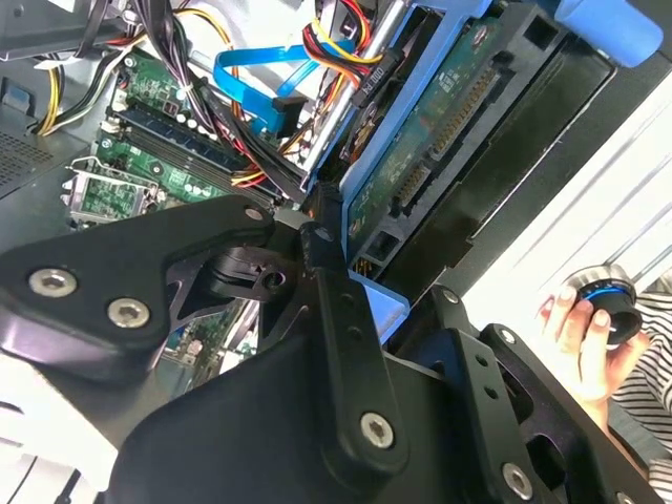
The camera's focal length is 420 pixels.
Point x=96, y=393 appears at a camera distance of 6 cm.
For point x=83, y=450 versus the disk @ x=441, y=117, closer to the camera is point x=83, y=450.
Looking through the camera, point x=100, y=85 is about 32 cm away.
